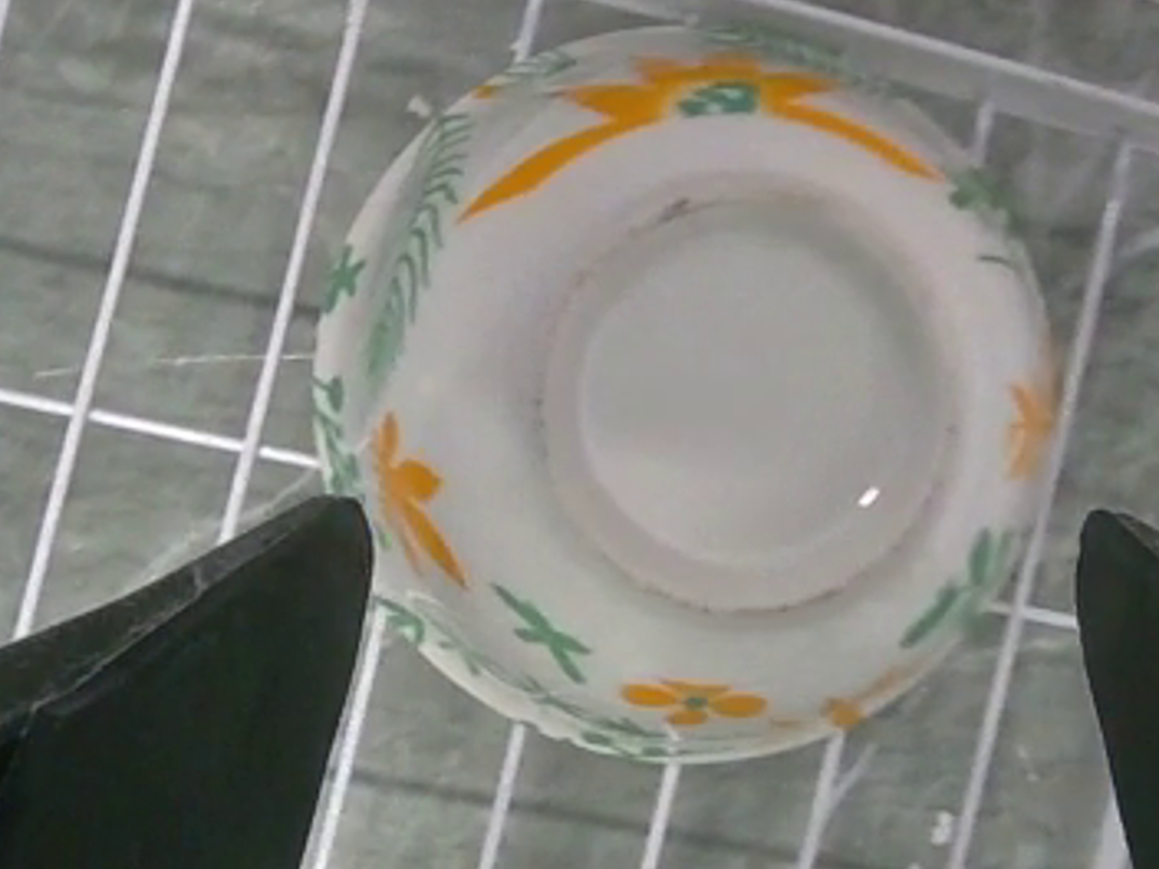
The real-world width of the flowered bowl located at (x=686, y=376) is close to 108 mm.
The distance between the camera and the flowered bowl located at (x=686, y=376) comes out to 160 mm.
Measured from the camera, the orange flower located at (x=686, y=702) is 172 mm away.
